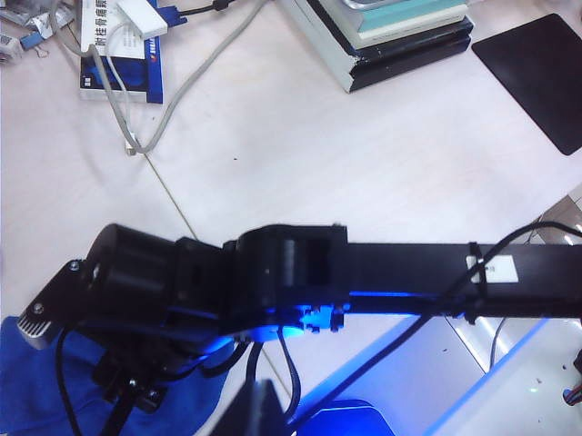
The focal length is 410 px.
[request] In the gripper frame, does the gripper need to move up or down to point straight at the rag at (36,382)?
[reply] Down.
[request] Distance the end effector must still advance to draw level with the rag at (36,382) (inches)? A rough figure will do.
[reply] 7 inches.
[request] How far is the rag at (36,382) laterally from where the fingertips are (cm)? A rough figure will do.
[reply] Left 23 centimetres.
